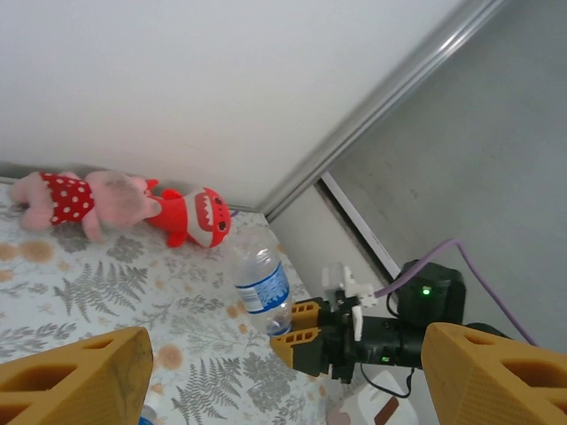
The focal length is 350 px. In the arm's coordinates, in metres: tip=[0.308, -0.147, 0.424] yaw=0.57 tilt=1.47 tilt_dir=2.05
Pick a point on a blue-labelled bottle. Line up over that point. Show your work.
Blue-labelled bottle: pixel (261, 288)
Going straight down, the gripper lands: below the image
Gap right in the image ~ 0.107 m
Gap up in the image ~ 0.209 m
Image right, in the arm's axes = (cos(yaw), sin(yaw)) = (cos(0.57), sin(0.57)) = (0.842, 0.540)
Image up, in the arm's axes = (-sin(yaw), cos(yaw)) = (-0.540, 0.842)
Move = gap right * image right + gap up * image up = 0.107 * (0.842, 0.540) + 0.209 * (-0.540, 0.842) = (-0.023, 0.234) m
Target = tip + move = (0.308, -0.147) + (-0.023, 0.234) = (0.285, 0.087) m
Length of the move = sqrt((-0.023)**2 + 0.234**2) = 0.235 m
Lined up before moving (within 0.02 m)? 0.235 >= 0.02, so no
